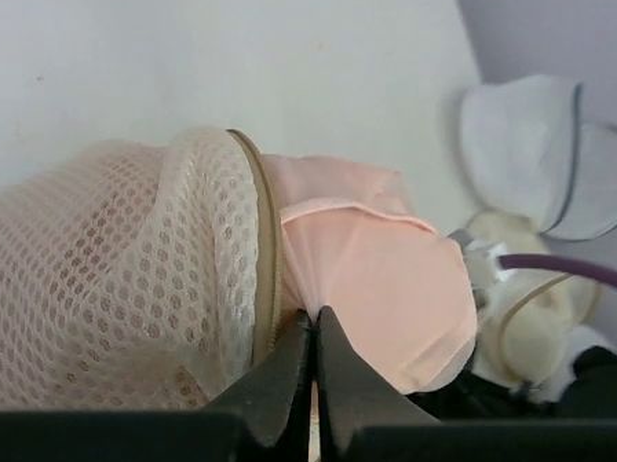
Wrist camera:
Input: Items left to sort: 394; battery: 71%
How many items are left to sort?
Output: There are 394 items left to sort.
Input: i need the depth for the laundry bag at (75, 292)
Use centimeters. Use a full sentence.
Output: The laundry bag at (75, 292) lies at roughly 16.4 cm from the camera.
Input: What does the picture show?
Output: A dark gripper reaches toward a cream mesh bag with a tan zipper and some pale pink fabric on a white surface, with more white and dark items blurred at the right.
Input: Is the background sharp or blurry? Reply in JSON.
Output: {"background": "blurry"}
